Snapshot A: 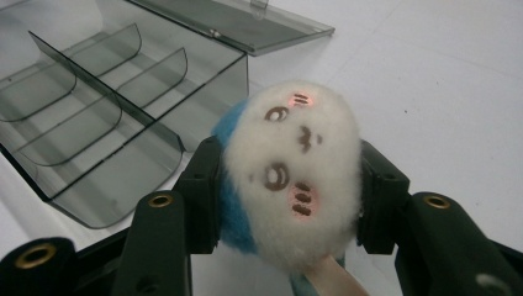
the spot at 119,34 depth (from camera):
9 in.
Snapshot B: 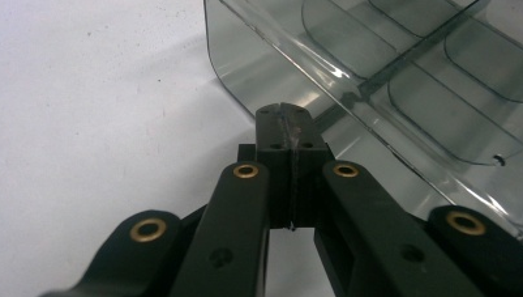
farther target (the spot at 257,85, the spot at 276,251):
The spot at 257,85.
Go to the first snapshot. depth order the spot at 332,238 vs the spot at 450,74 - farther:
The spot at 450,74.
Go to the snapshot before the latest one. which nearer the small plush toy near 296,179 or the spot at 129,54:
The small plush toy near 296,179.
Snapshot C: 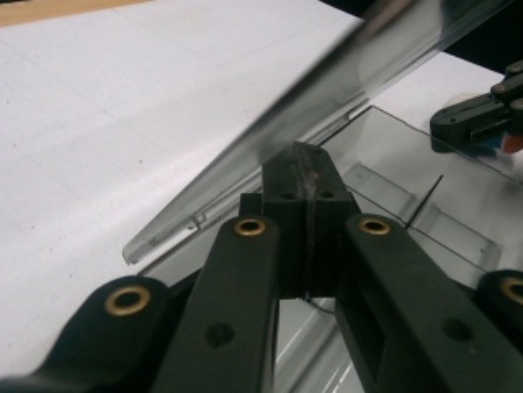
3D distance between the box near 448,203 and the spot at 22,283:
10 in.
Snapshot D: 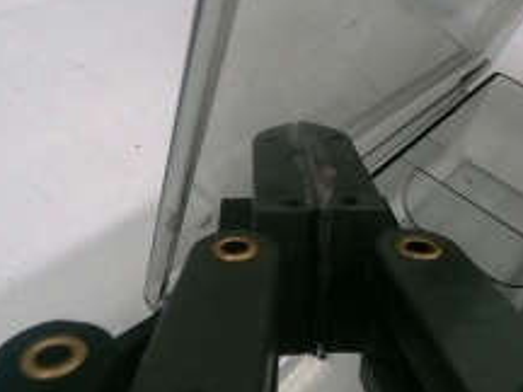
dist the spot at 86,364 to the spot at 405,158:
8 in.
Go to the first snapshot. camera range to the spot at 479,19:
11 in.
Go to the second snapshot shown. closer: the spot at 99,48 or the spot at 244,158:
The spot at 244,158.
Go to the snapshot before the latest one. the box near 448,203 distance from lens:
9 in.
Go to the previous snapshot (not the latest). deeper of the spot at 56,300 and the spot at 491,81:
The spot at 491,81.
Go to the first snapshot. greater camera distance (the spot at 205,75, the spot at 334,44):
The spot at 334,44.
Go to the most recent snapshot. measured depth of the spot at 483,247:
8 in.
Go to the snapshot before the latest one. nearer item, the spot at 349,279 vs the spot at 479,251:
The spot at 349,279.
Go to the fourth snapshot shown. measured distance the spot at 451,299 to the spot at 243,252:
1 in.
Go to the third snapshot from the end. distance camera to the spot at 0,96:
5 in.
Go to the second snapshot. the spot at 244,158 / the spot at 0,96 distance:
4 in.
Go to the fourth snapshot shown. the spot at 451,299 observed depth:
3 in.
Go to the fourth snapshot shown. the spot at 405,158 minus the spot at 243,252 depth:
6 in.
